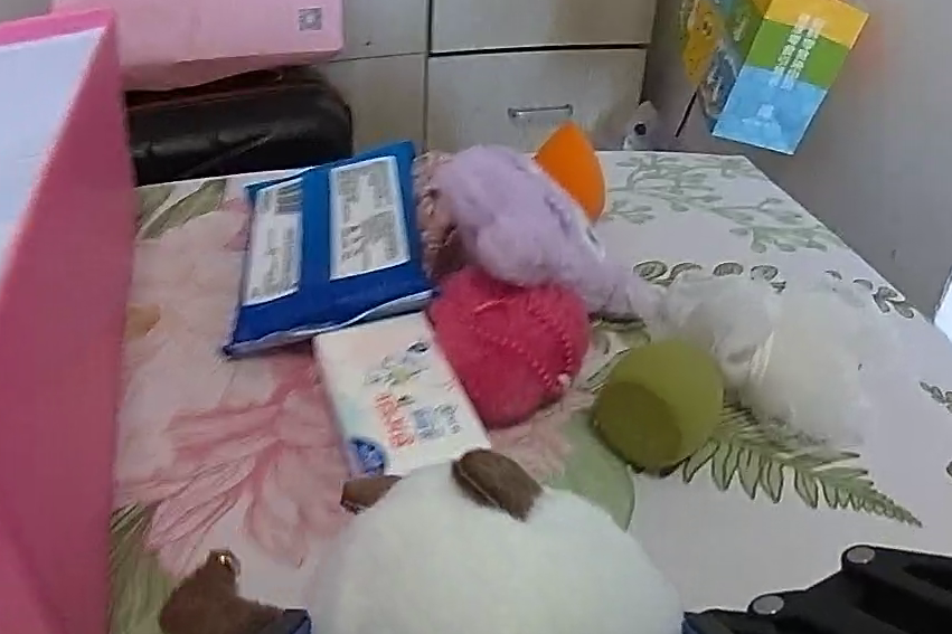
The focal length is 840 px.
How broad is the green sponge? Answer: 0.040 m.
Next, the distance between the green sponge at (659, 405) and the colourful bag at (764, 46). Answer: 0.631 m.
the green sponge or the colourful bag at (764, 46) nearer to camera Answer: The green sponge.
